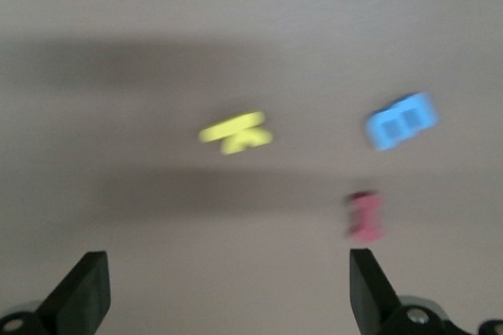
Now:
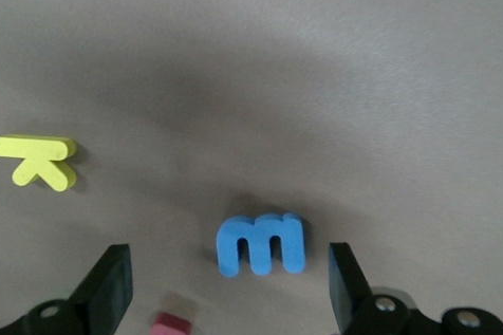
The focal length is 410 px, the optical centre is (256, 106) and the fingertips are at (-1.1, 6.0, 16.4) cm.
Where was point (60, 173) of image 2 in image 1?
[265, 131]
